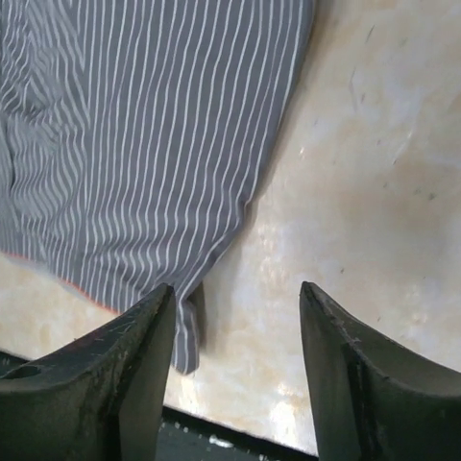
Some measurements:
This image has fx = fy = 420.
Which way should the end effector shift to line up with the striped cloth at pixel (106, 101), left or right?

Left.

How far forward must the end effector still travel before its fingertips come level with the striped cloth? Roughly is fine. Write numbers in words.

Thirteen centimetres.

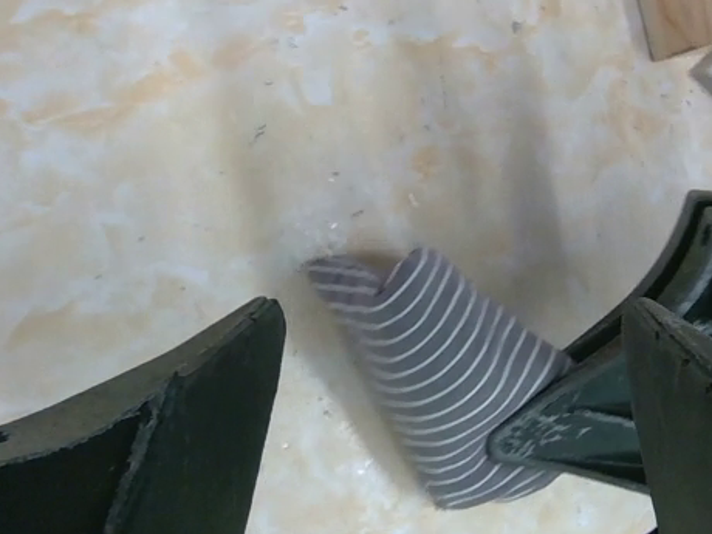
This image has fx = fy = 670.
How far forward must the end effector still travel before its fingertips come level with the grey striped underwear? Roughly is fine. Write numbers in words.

Three centimetres.

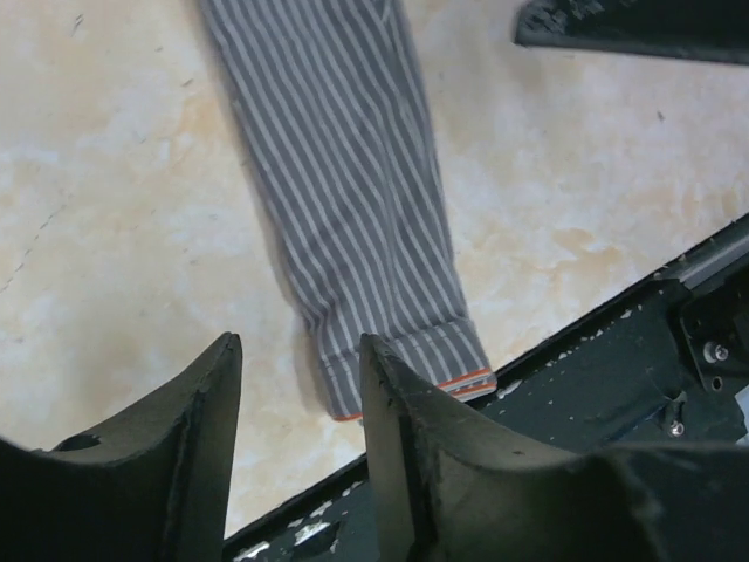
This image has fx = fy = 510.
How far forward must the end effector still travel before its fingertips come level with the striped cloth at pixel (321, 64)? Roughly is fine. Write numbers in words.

Sixteen centimetres.

